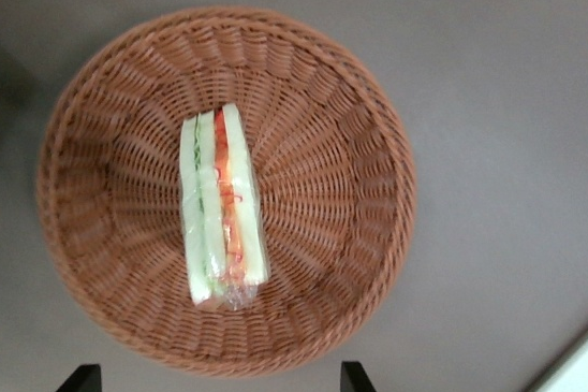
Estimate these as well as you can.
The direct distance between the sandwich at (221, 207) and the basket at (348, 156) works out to 14 cm.
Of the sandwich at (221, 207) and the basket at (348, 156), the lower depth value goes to the sandwich.
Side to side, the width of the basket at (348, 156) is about 28 cm.
